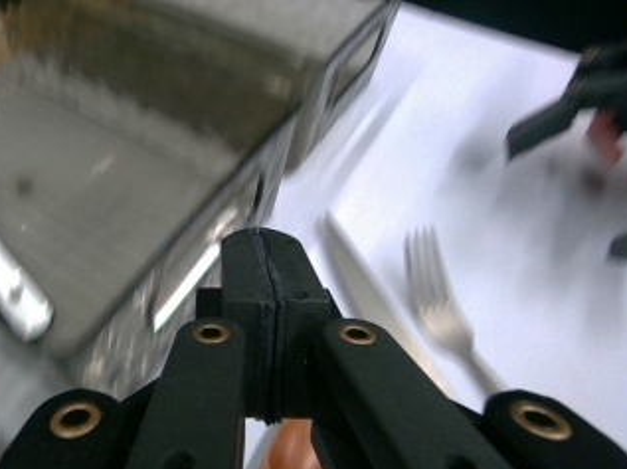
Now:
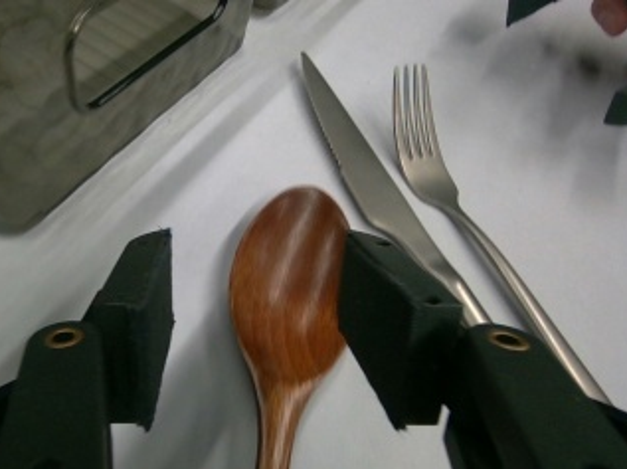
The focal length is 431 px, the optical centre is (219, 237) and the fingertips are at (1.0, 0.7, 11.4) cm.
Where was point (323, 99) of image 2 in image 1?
[346, 259]
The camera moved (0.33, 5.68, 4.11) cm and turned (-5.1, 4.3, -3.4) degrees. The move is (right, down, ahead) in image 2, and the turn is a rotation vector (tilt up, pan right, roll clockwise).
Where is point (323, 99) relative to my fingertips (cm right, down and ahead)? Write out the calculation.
Match in image 1: (346, 259)
Lens distortion: small
Without the rotation = (346, 259) rotated by (5.1, -4.3, 3.4) degrees = (311, 227)
Parallax in y = 227 - 99 = 128 px
Pixels from centre = 227 - 237 = -10 px
Depth = (focal length * move down - pixels from centre * move ahead) / parallax = (431 * 5.68 - (-10) * 4.11) / 128 = (2448.08 - (-41.1)) / 128 = 2489.18 / 128 = 19.4 cm
Right of the camera = (x - centre x) * depth / focal length = (323 - 219) * 19.4 / 431 = 4.7 cm
Down from the camera = (y - centre y) * depth / focal length = (99 - 237) * 19.4 / 431 = -6.2 cm
From the fingertips = (right, down, depth) - fingertips = (4.7, -6.2, 19.4) - (1.0, 0.7, 11.4) = (3.7, -6.9, 8.0) cm
Between the fingers? no
